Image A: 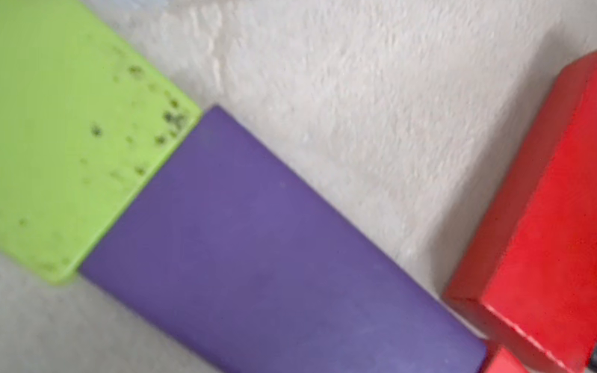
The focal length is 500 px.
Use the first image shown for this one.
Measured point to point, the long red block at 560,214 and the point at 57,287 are 89 millimeters apart.
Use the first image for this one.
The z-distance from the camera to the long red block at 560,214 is 93 millimeters.
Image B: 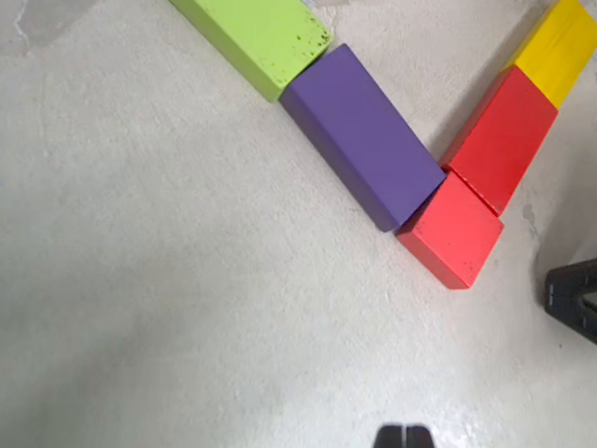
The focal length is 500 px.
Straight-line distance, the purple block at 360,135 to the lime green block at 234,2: 60 millimeters.
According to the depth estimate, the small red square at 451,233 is 180 millimeters from the camera.
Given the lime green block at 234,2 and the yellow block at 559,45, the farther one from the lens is the yellow block.
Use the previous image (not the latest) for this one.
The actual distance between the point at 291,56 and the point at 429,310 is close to 49 millimeters.
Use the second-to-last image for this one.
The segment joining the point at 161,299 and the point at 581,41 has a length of 110 millimeters.
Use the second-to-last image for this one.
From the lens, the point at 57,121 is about 75 millimeters away.
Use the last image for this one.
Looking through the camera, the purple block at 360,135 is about 179 millimeters away.
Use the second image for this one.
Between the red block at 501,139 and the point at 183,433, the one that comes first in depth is the point at 183,433.
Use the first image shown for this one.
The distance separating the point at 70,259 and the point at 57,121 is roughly 17 millimeters.
